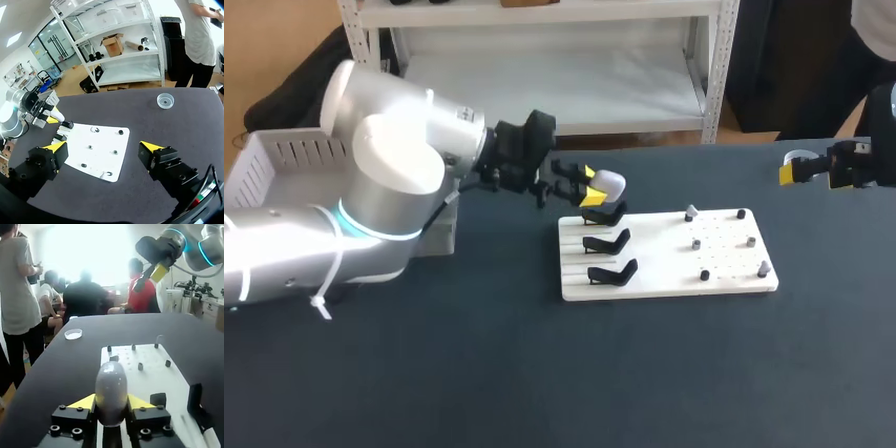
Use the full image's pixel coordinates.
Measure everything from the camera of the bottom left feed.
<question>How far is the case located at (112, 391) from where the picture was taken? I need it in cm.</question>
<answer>About 8.1 centimeters from the camera.</answer>
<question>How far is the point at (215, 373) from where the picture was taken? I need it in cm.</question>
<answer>About 21.3 centimeters from the camera.</answer>
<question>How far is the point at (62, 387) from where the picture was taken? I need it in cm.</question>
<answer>About 22.1 centimeters from the camera.</answer>
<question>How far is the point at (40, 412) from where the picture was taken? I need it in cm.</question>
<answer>About 16.4 centimeters from the camera.</answer>
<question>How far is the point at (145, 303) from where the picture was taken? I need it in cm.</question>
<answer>About 141.1 centimeters from the camera.</answer>
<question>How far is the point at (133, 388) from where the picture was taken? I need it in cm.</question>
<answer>About 20.5 centimeters from the camera.</answer>
